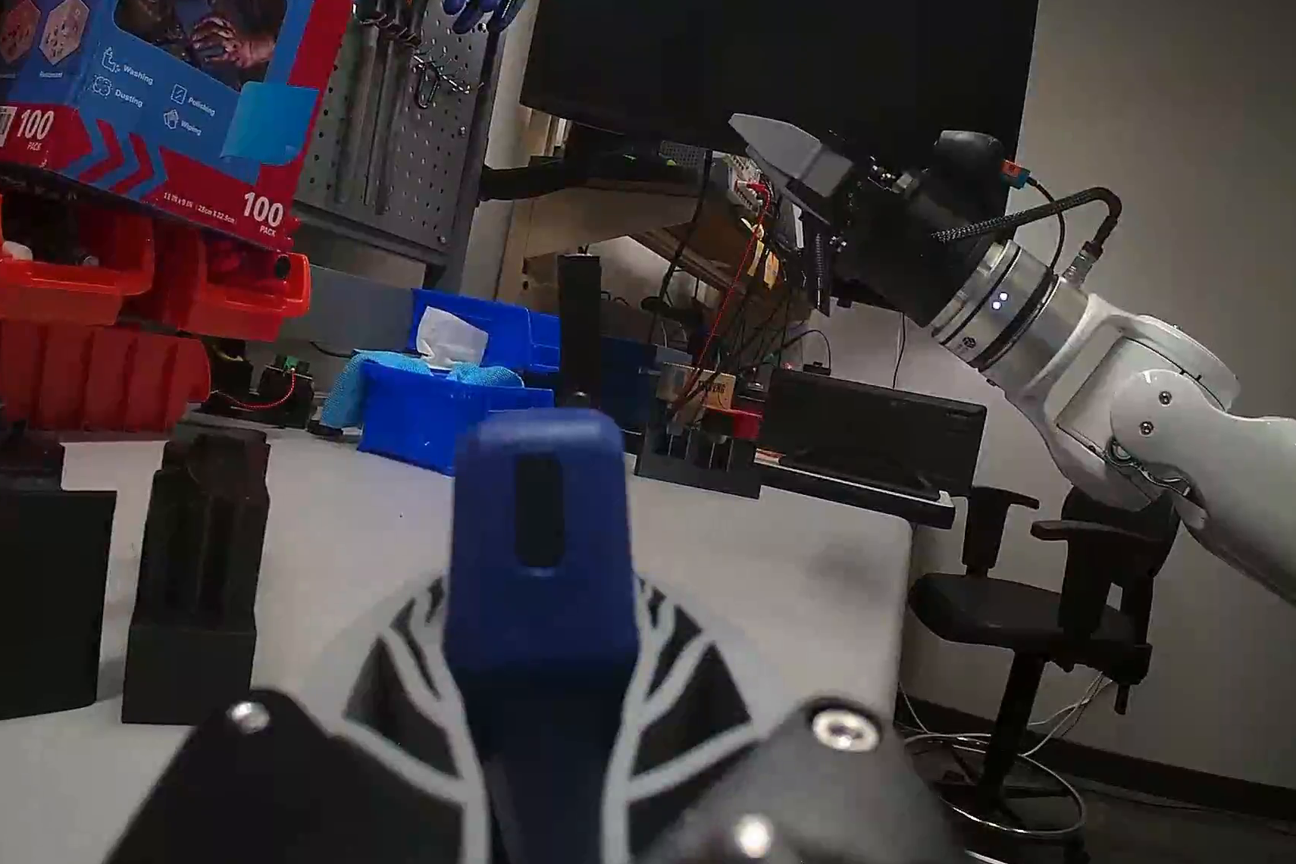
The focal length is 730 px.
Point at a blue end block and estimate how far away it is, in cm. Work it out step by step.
Pixel: (542, 641)
Endpoints: (444, 652), (637, 652)
Size in pixels = 637 - 444 = 193 px
True size ~ 2.5 cm
Depth = focal length * true size / size in pixels = 730 * 2.5 / 193 = 9.5 cm
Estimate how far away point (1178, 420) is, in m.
0.349
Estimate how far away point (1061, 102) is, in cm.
222.2
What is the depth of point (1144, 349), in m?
0.379
